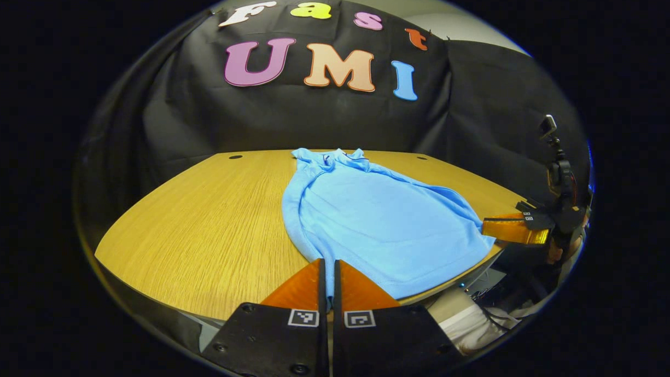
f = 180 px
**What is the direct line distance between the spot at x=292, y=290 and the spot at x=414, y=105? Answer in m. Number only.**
1.001

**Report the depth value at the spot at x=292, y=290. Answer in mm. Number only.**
95

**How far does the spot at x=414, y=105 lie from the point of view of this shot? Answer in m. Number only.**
0.773

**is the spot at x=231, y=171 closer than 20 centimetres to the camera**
No.

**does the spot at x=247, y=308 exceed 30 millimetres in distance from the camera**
Yes.

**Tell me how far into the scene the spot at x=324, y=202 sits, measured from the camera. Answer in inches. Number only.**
11.5

